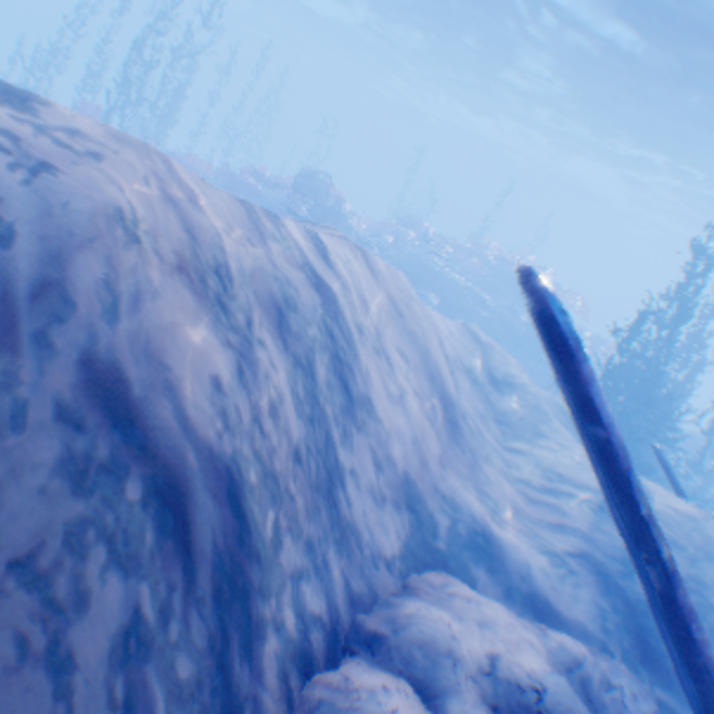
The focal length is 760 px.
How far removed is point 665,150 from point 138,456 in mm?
40002

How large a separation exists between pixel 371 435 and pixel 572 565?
305cm

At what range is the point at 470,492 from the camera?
29.0 feet

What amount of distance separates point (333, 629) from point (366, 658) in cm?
31

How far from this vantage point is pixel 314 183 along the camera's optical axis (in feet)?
84.9

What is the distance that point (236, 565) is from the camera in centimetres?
500

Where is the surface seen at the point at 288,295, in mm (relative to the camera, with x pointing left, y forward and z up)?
(619, 6574, 575)

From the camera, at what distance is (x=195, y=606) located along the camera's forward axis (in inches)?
179

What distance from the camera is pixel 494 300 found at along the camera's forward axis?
29.3 meters

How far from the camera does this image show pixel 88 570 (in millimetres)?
3856

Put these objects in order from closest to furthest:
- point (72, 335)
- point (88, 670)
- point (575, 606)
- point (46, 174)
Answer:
point (88, 670)
point (72, 335)
point (46, 174)
point (575, 606)

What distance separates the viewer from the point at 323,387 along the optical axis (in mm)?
6713

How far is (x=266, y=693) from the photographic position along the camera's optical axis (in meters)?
5.14

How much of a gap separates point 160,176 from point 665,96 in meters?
29.6

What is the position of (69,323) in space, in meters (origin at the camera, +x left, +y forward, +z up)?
(1.58, 4.07, 0.20)

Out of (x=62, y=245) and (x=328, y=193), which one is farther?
(x=328, y=193)

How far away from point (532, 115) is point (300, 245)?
4257 cm

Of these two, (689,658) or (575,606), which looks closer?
(689,658)

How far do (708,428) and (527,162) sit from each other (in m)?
51.3

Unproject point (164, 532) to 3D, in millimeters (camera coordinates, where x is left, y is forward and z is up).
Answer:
(1083, 4334, -939)

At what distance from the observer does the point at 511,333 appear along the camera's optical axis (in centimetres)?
2909

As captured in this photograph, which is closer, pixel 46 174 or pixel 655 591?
pixel 46 174

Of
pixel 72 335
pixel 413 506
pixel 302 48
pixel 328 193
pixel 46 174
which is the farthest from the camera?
pixel 302 48
